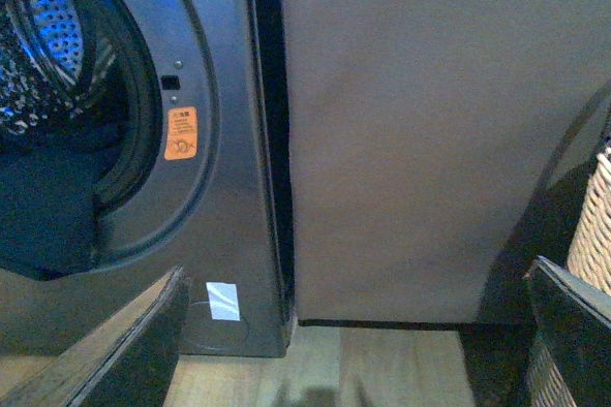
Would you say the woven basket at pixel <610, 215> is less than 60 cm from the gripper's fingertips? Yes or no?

Yes

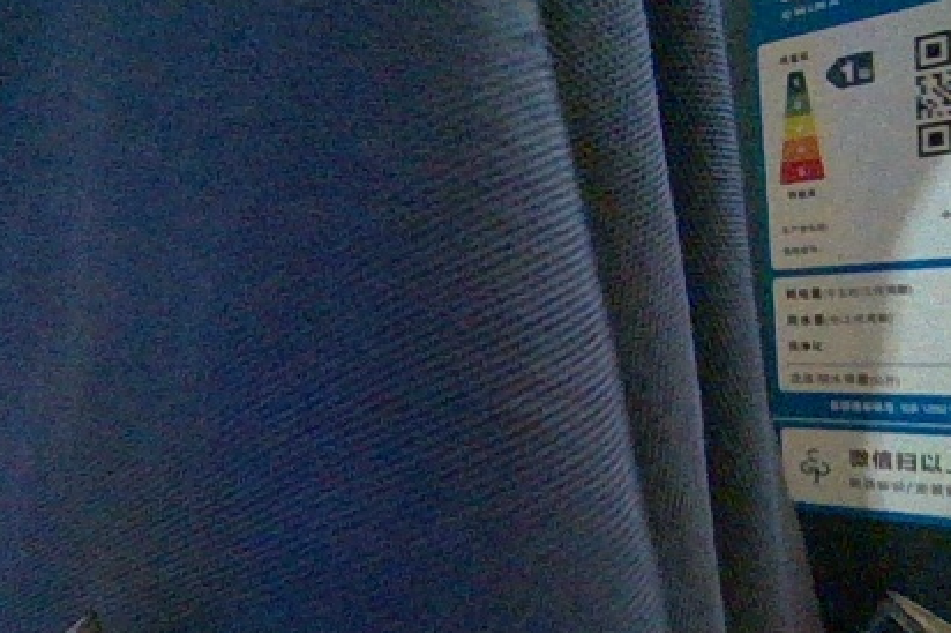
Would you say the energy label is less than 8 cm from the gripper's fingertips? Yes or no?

No

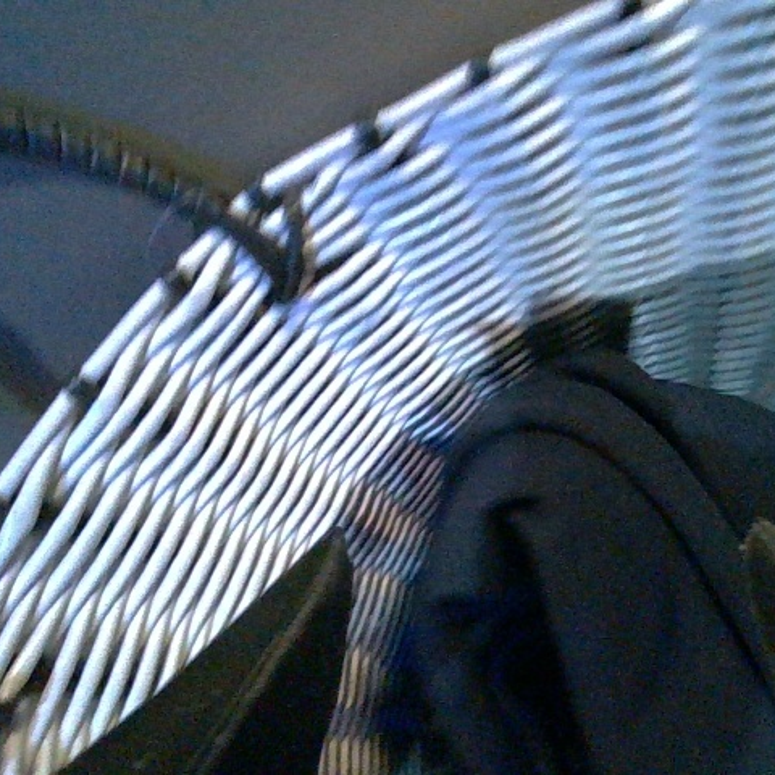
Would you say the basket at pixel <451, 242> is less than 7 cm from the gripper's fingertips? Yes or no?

No

